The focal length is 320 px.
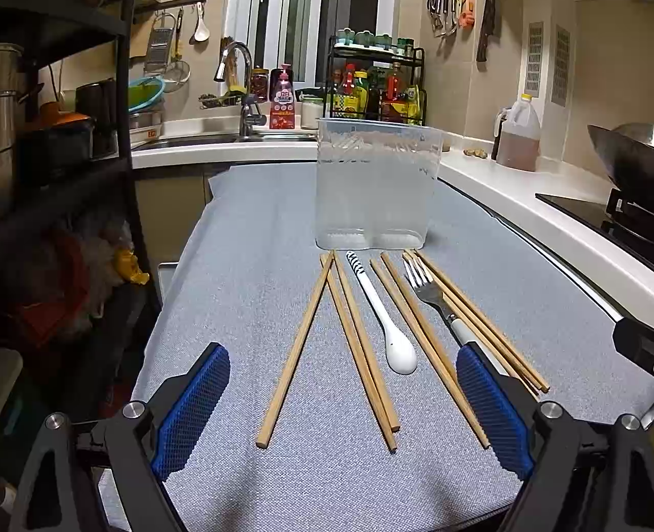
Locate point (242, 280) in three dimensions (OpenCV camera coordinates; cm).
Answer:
(-8.6, 1.5, 31.5)

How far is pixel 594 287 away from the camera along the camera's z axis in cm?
30.3

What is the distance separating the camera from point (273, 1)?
106.1cm

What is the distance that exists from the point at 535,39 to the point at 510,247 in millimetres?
921

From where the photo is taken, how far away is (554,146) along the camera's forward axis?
0.834 m

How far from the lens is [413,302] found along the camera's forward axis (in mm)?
287

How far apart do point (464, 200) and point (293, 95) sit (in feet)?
3.036

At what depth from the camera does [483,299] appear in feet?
0.983

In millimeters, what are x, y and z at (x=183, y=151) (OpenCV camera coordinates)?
(-385, -302, 739)

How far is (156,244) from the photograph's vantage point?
85.5cm

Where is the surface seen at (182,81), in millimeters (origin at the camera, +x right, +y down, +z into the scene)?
(-629, -776, 1078)

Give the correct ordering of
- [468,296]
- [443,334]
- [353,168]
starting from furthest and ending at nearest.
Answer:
[353,168], [468,296], [443,334]

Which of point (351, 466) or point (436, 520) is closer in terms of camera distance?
point (436, 520)

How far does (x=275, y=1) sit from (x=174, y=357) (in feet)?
5.063

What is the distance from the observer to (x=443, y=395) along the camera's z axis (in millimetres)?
196

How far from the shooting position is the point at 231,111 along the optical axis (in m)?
1.200

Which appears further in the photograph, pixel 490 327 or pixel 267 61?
pixel 267 61

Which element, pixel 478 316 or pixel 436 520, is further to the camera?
pixel 478 316

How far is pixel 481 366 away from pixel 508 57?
1.179 metres

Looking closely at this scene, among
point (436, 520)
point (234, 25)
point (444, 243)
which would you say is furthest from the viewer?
point (234, 25)

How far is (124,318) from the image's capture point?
2.289 ft

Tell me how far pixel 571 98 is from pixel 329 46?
999 millimetres

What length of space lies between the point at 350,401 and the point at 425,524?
0.096 metres
